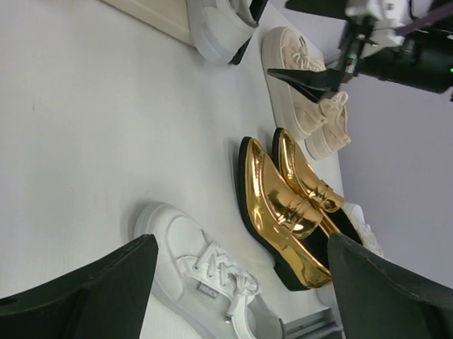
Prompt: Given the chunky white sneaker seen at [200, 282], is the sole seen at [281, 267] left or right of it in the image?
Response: right

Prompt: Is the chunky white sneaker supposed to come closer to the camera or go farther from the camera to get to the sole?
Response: farther

